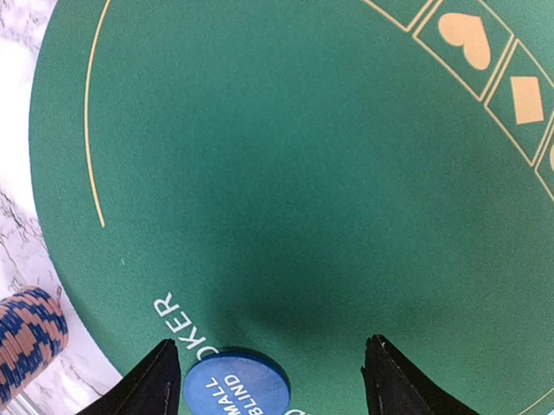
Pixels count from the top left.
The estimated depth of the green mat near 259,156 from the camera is four inches.
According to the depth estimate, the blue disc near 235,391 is four inches from the camera.
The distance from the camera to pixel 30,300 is four inches.
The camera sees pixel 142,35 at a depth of four inches.
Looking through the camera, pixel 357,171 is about four inches away.
